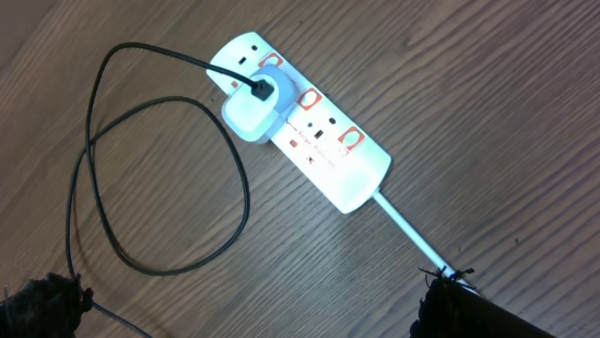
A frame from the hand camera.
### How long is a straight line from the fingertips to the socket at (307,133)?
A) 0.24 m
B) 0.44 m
A

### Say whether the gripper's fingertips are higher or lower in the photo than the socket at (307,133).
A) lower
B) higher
A

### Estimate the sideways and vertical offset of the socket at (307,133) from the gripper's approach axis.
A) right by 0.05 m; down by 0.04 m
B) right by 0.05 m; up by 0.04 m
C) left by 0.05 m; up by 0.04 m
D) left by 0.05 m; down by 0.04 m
A

